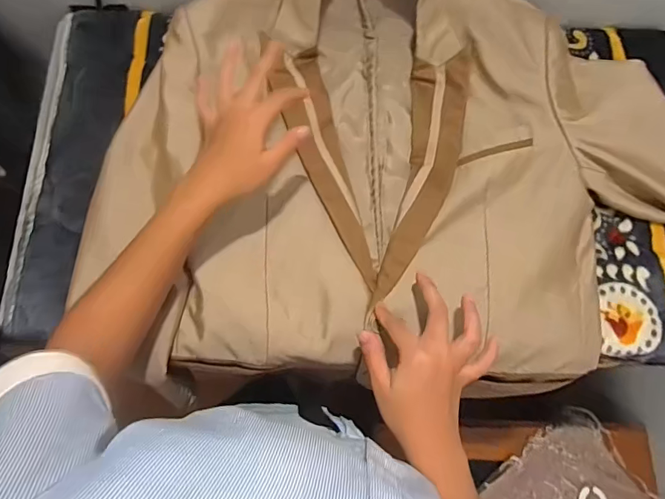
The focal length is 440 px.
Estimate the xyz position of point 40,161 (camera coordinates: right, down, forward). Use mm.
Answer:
(-342, -103, 477)

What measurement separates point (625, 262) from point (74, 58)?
2.237ft

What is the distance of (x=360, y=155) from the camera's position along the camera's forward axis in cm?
50.3

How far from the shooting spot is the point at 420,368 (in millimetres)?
389

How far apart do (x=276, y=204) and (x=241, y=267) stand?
3.23 inches

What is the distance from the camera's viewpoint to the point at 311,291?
1.512ft

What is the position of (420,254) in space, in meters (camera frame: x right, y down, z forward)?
(0.090, 0.004, 0.474)

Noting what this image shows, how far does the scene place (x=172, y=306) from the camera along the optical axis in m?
0.43

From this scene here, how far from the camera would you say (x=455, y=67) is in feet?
1.70

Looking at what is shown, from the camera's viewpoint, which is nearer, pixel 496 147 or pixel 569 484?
pixel 496 147

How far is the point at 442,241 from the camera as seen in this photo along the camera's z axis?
478 mm

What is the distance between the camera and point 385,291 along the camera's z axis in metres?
0.46

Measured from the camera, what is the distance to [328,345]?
46.4 cm

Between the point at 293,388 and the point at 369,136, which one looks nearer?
the point at 369,136

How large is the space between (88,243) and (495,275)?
42.4cm

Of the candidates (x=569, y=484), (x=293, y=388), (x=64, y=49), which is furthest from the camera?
(x=569, y=484)

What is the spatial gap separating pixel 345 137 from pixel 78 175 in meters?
0.31

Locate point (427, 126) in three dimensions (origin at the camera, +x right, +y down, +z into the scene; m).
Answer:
(0.107, -0.144, 0.510)

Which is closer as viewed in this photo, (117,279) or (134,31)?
(117,279)

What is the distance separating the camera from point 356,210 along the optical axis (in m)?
0.49

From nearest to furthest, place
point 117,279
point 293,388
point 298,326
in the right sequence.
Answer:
point 117,279
point 298,326
point 293,388

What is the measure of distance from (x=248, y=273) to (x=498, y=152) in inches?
11.79

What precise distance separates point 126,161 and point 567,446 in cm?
91.9
